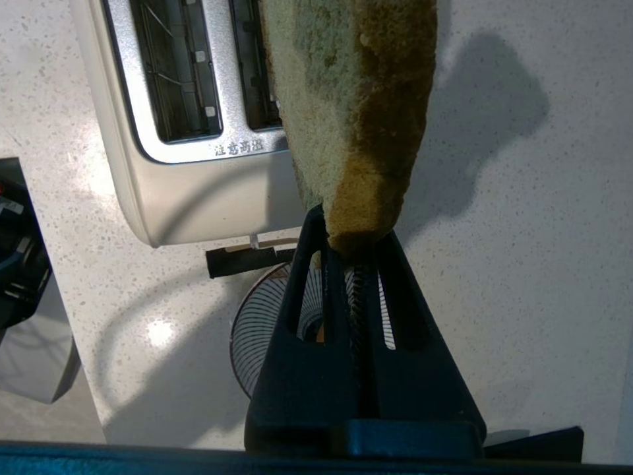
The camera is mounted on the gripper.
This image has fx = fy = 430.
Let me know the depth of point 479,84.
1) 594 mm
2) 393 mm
2) 393 mm
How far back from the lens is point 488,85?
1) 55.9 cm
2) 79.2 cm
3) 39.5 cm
3) 39.5 cm
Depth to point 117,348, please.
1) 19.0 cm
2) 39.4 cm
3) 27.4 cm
2) 39.4 cm
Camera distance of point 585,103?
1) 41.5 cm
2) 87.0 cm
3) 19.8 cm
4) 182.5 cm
1) 41.5 cm
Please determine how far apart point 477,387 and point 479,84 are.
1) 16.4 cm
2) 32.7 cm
2) 32.7 cm
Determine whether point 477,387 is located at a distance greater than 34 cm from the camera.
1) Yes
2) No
1) Yes
